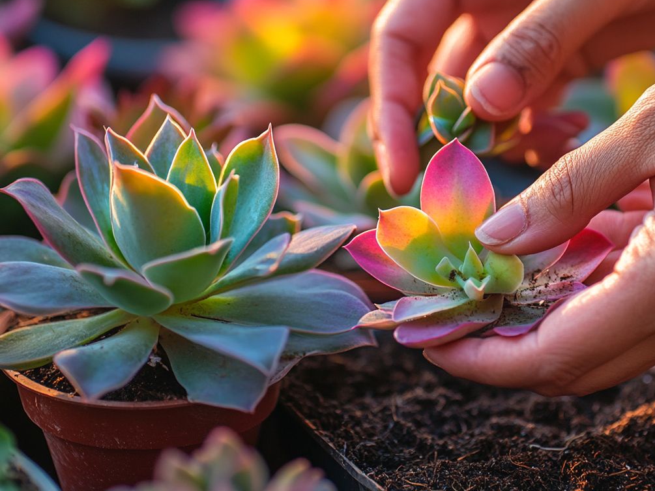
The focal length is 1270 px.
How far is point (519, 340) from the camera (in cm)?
42.5
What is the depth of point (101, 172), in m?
0.45
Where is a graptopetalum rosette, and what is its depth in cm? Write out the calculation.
Pixel: (462, 263)
Edges: (346, 246), (582, 282)
Size in pixels = √((582 − 346)² + (282 − 246)²) = 239 px
Physical size ≈ 8.2 cm
Distance from the camera = focal length × physical size / size in pixels = 1270 × 8.2 / 239 = 43.6 cm
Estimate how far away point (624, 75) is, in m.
0.59
